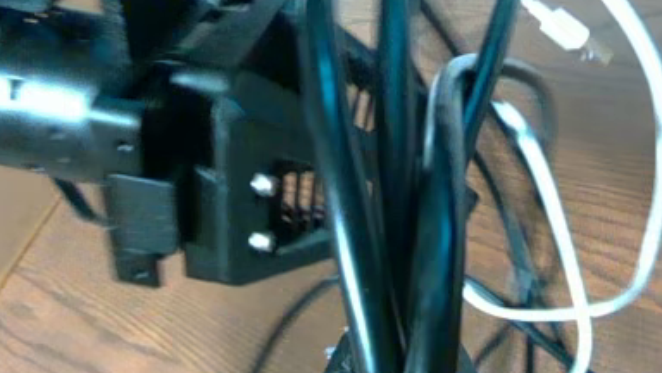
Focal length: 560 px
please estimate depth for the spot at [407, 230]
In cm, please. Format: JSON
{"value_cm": 7.9}
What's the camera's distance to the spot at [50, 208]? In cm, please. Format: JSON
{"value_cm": 93.5}
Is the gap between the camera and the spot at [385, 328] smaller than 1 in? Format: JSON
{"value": false}
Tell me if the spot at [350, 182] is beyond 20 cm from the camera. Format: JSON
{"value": false}
